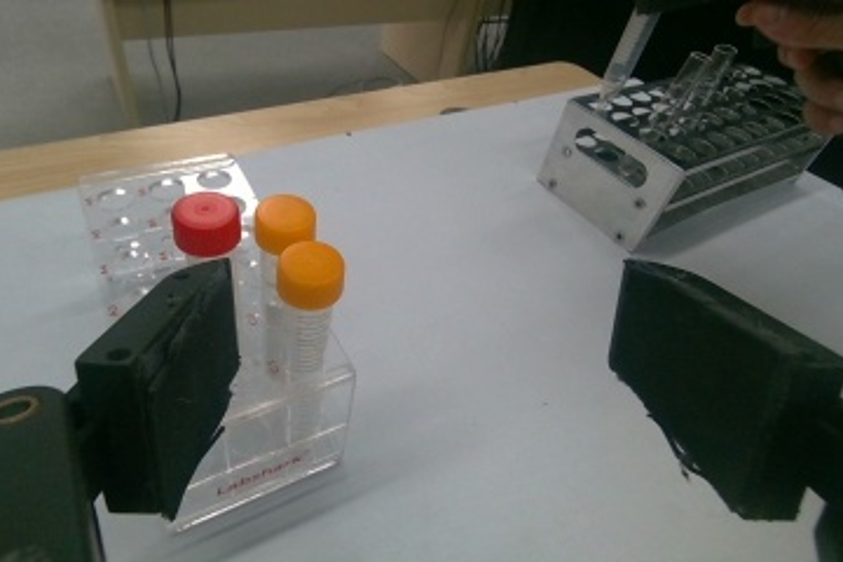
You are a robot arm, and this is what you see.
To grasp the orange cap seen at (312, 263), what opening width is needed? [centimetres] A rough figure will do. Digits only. 2
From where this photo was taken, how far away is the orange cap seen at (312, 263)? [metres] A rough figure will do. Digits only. 0.15
